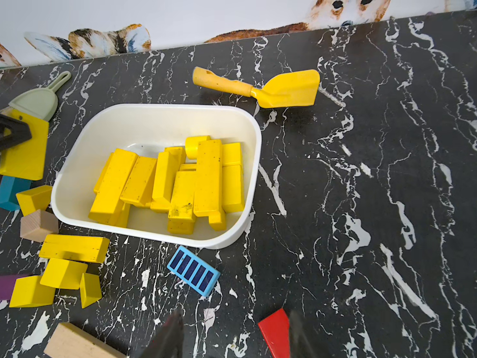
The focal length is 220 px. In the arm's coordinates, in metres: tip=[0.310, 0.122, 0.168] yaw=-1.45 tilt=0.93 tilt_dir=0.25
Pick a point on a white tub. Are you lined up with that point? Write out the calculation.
White tub: at (142, 129)
Spot straight below the gripper: (262, 316)
Offset right in the picture: about -0.165 m
Offset up in the picture: about 0.232 m
Picture right, in the arm's axes = (cos(yaw), sin(yaw)) = (cos(-1.45), sin(-1.45)) = (0.121, -0.993)
Picture up, in the arm's axes = (-sin(yaw), cos(yaw)) = (0.993, 0.121)
Move = offset right * picture right + offset up * picture up = -0.165 * (0.121, -0.993) + 0.232 * (0.993, 0.121) = (0.210, 0.192) m
Target = tip + move = (0.310, 0.122) + (0.210, 0.192) = (0.520, 0.314) m
Distance to move = sqrt(0.210^2 + 0.192^2) = 0.285 m
Lined up (within 0.02 m)? 0.285 >= 0.02, so no
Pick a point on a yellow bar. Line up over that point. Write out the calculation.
Yellow bar: at (136, 195)
Spot straight below the gripper: (262, 316)
Offset right in the picture: about -0.143 m
Offset up in the picture: about 0.121 m
Picture right, in the arm's axes = (cos(yaw), sin(yaw)) = (cos(-1.45), sin(-1.45)) = (0.121, -0.993)
Picture up, in the arm's axes = (-sin(yaw), cos(yaw)) = (0.993, 0.121)
Move = offset right * picture right + offset up * picture up = -0.143 * (0.121, -0.993) + 0.121 * (0.993, 0.121) = (0.103, 0.157) m
Target = tip + move = (0.310, 0.122) + (0.103, 0.157) = (0.413, 0.279) m
Distance to move = sqrt(0.103^2 + 0.157^2) = 0.188 m
Lined up before moving (within 0.02 m)? 0.188 >= 0.02, so no
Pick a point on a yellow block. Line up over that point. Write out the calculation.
Yellow block: at (32, 294)
Spot straight below the gripper: (262, 316)
Offset right in the picture: about -0.266 m
Offset up in the picture: about 0.019 m
Picture right, in the arm's axes = (cos(yaw), sin(yaw)) = (cos(-1.45), sin(-1.45)) = (0.121, -0.993)
Picture up, in the arm's axes = (-sin(yaw), cos(yaw)) = (0.993, 0.121)
Move = offset right * picture right + offset up * picture up = -0.266 * (0.121, -0.993) + 0.019 * (0.993, 0.121) = (-0.013, 0.266) m
Target = tip + move = (0.310, 0.122) + (-0.013, 0.266) = (0.297, 0.388) m
Distance to move = sqrt((-0.013)^2 + 0.266^2) = 0.266 m
Lined up before moving (within 0.02 m)? 0.266 >= 0.02, so no
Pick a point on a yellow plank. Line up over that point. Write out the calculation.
Yellow plank: at (207, 199)
Spot straight below the gripper: (262, 316)
Offset right in the picture: about -0.052 m
Offset up in the picture: about 0.109 m
Picture right, in the arm's axes = (cos(yaw), sin(yaw)) = (cos(-1.45), sin(-1.45)) = (0.121, -0.993)
Picture up, in the arm's axes = (-sin(yaw), cos(yaw)) = (0.993, 0.121)
Move = offset right * picture right + offset up * picture up = -0.052 * (0.121, -0.993) + 0.109 * (0.993, 0.121) = (0.102, 0.065) m
Target = tip + move = (0.310, 0.122) + (0.102, 0.065) = (0.412, 0.187) m
Distance to move = sqrt(0.102^2 + 0.065^2) = 0.121 m
Lined up before moving (within 0.02 m)? 0.121 >= 0.02, so no
